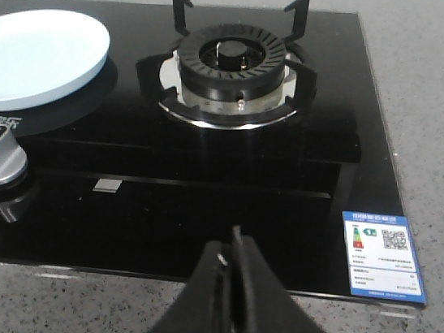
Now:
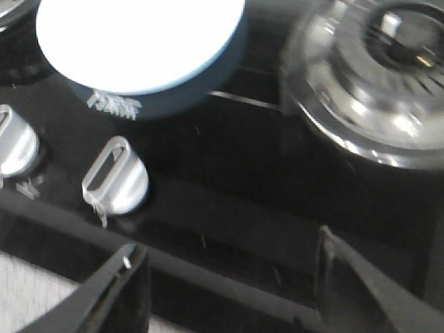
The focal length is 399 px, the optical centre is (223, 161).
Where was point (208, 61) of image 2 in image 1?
[82, 81]
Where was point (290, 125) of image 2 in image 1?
[153, 119]
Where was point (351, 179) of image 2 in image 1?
[202, 145]
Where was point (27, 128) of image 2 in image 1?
out of view
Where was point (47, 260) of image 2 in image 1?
out of view
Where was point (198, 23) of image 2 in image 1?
[75, 63]
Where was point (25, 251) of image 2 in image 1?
out of view
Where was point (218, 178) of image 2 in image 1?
[93, 157]
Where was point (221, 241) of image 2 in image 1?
[95, 199]
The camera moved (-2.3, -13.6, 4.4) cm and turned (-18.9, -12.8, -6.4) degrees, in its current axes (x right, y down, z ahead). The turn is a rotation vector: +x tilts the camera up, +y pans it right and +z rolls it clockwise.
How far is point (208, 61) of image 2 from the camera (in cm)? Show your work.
In image 1: (82, 81)
Lens distortion: small
Without the rotation = (82, 81) rotated by (18.9, 12.8, 6.4) degrees = (183, -75)
Shift in y = -75 - 61 = -136 px
Pixels from centre = -75 - 161 = -236 px
Depth = (focal length × move down - pixels from centre × move ahead) / shift = (399 × (-13.6) - (-236) × 4.4) / (-136) = (-5426.4 - (-1038.4)) / (-136) = -4388 / (-136) = 32.3 cm
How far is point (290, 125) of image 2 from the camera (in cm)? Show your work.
In image 1: (153, 119)
Lens distortion: small
Without the rotation = (153, 119) rotated by (18.9, 12.8, 6.4) degrees = (255, -26)
Shift in y = -26 - 125 = -151 px
Pixels from centre = -26 - 161 = -187 px
Depth = (focal length × move down - pixels from centre × move ahead) / shift = (399 × (-13.6) - (-187) × 4.4) / (-151) = (-5426.4 - (-822.8)) / (-151) = -4603.6 / (-151) = 30.5 cm
